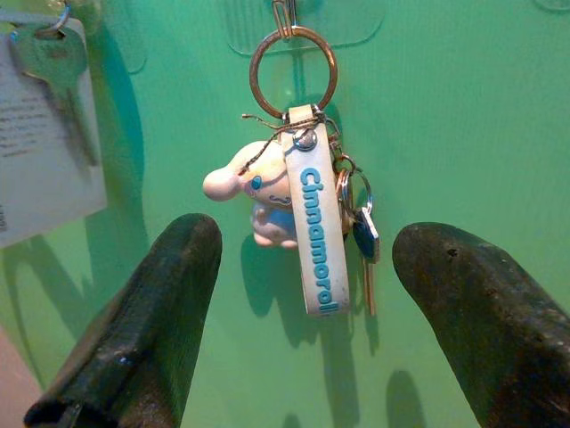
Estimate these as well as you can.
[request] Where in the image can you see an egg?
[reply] I don't see an egg.
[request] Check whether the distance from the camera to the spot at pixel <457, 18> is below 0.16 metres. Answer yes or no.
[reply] Yes
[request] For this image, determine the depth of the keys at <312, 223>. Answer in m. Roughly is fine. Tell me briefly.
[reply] The keys at <312, 223> sits about 0.10 metres away.
